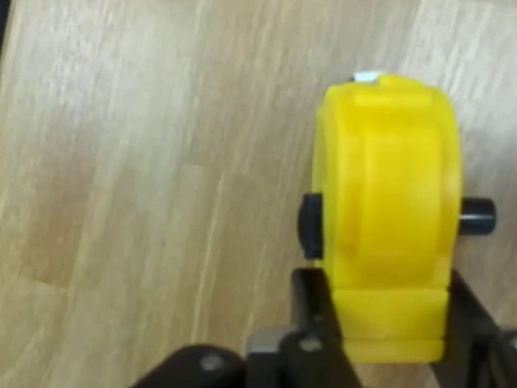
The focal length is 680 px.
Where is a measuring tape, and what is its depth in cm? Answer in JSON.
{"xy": [390, 184], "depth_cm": 14.4}
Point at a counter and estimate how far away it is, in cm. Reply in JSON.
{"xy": [108, 82], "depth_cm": 20.4}
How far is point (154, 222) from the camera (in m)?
0.204
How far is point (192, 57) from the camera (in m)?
0.198
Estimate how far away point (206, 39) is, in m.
0.196
